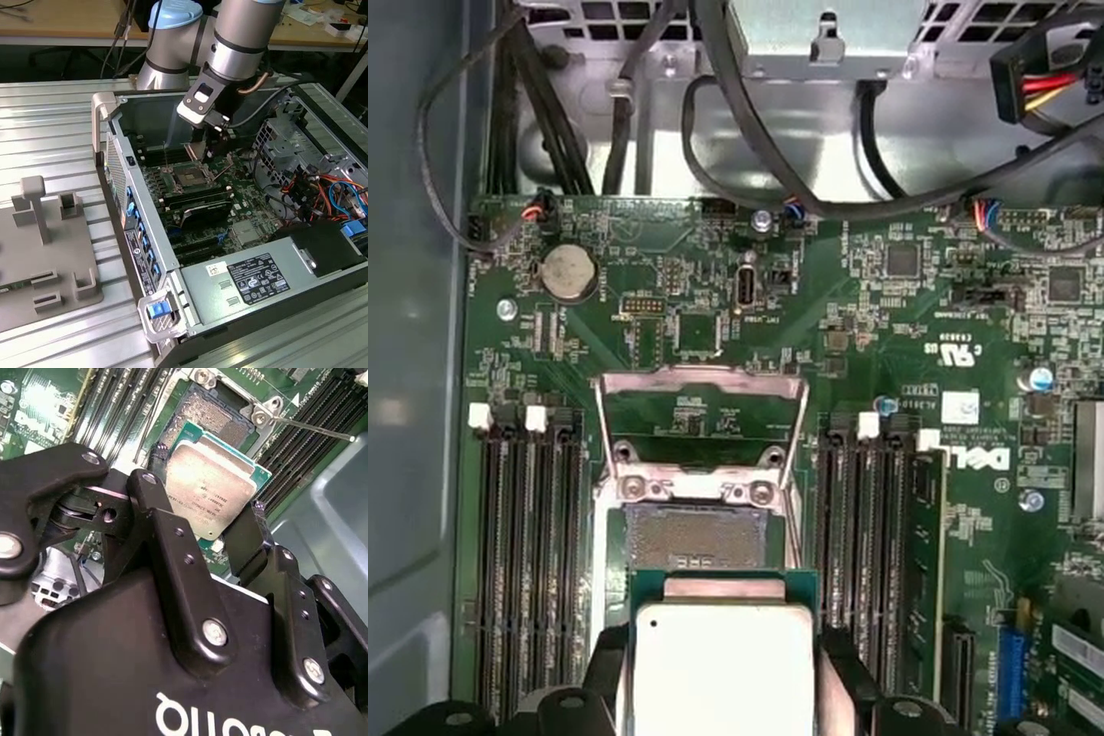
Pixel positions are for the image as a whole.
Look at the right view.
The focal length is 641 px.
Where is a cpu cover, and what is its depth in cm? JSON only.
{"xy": [701, 383], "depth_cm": 23.5}
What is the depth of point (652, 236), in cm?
23.9
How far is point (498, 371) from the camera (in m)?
0.242
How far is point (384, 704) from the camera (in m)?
0.199
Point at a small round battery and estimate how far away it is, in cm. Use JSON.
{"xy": [569, 273], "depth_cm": 23.6}
